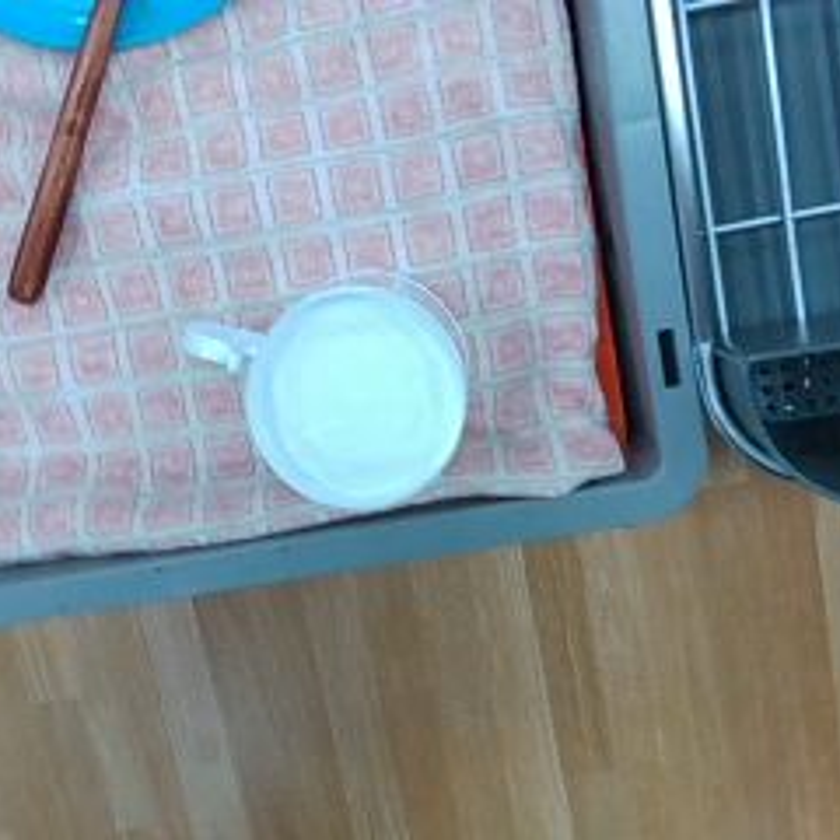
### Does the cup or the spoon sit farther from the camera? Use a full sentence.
Between the spoon and the cup, the one that lies farther from the camera is the spoon.

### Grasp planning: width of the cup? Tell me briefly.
The cup has a width of 0.067 m.

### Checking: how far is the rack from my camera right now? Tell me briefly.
The depth of the rack is 0.428 m.

